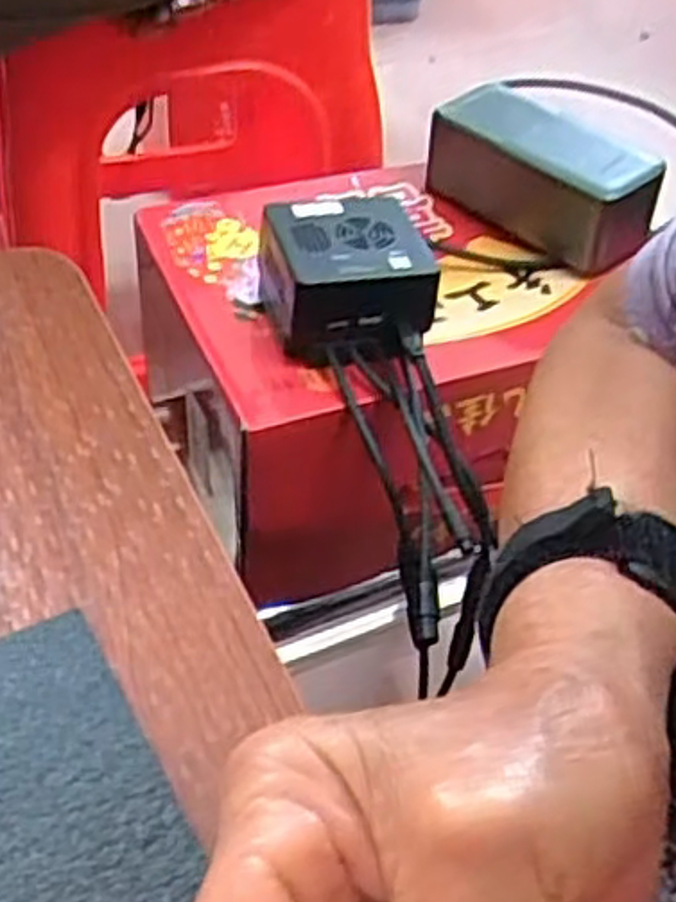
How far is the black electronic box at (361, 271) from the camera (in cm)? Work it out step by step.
Opposite edges: (259, 282), (439, 280)
True size ≈ 9.2 cm
Apparent size = sqrt((439 - 259)^2 + (282 - 280)^2) = 180 px
Focal length ≈ 1080 px
Distance = focal length * true size / apparent size = 1080 * 9.2 / 180 = 55.2 cm
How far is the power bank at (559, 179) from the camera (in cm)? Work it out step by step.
Opposite edges: (430, 125), (650, 232)
True size ≈ 14.0 cm
Apparent size = sqrt((650 - 430)^2 + (232 - 125)^2) = 245 px
Distance = focal length * true size / apparent size = 1080 * 14.0 / 245 = 61.7 cm
